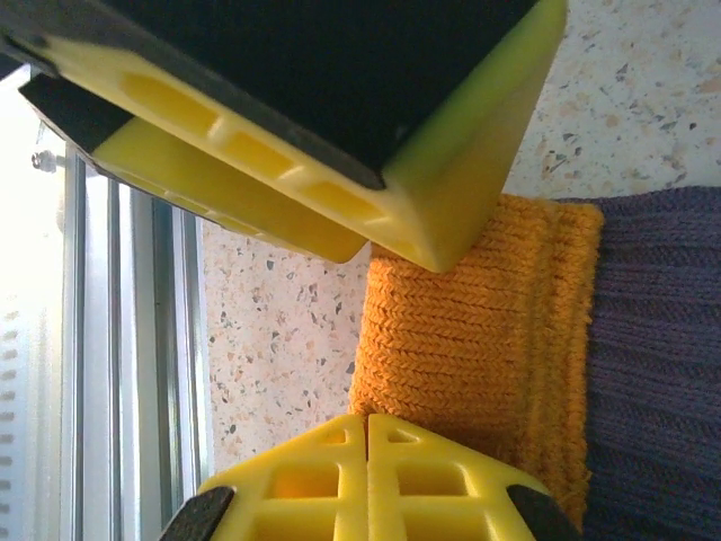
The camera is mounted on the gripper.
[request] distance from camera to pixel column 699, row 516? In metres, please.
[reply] Its depth is about 0.083 m.
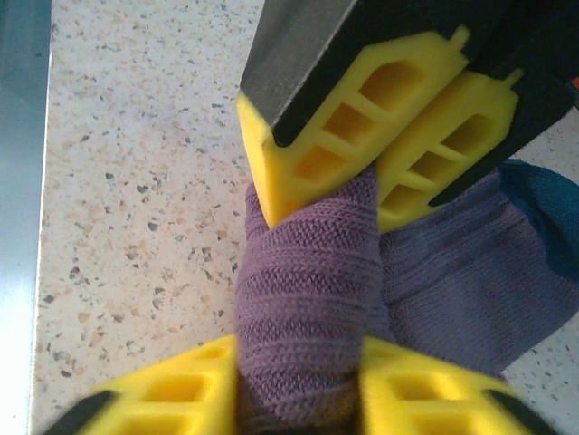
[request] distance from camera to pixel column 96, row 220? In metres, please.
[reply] Its depth is about 0.121 m.
